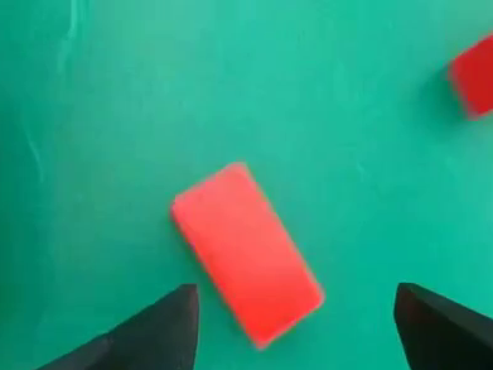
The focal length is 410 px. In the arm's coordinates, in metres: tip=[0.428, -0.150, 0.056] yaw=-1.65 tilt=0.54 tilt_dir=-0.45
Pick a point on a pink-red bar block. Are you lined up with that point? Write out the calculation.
Pink-red bar block: at (226, 219)
Going straight down, the gripper lands at: (274, 296)
Error right in the image ≈ -0.015 m
Error up in the image ≈ 0.024 m
Image right, in the arm's axes = (cos(yaw), sin(yaw)) = (cos(-1.65), sin(-1.65)) = (-0.079, -0.997)
Image up, in the arm's axes = (-sin(yaw), cos(yaw)) = (0.997, -0.079)
Move = error right × image right + error up × image up = -0.015 × (-0.079, -0.997) + 0.024 × (0.997, -0.079) = (0.025, 0.013) m
Goal = tip + move = (0.428, -0.150) + (0.025, 0.013) = (0.453, -0.137) m
Distance to move = √(0.025² + 0.013²) = 0.028 m
Lined up (within 0.02 m)? 0.028 ≥ 0.02, so no
